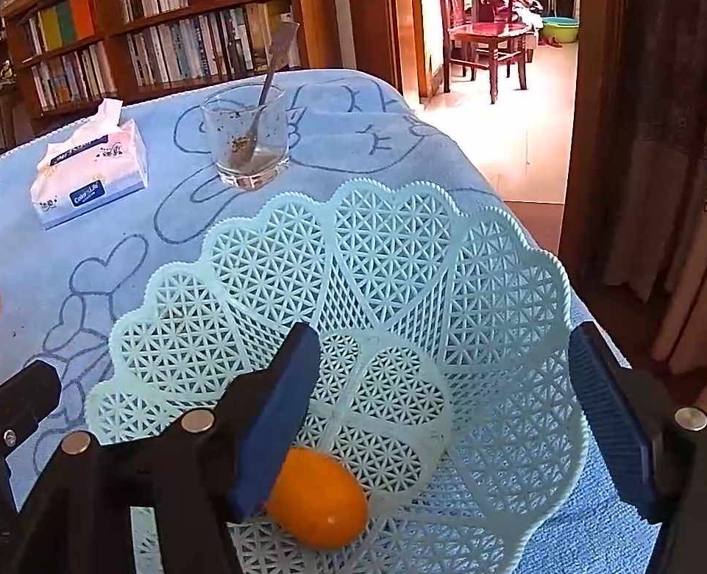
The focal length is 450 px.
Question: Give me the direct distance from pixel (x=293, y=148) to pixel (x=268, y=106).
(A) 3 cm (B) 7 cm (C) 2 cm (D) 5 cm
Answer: B

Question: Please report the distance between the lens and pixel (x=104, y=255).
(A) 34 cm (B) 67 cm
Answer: A

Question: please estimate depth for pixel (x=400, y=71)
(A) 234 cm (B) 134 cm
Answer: B

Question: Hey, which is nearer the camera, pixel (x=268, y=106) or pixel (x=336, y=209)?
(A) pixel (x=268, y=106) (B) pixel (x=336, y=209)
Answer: B

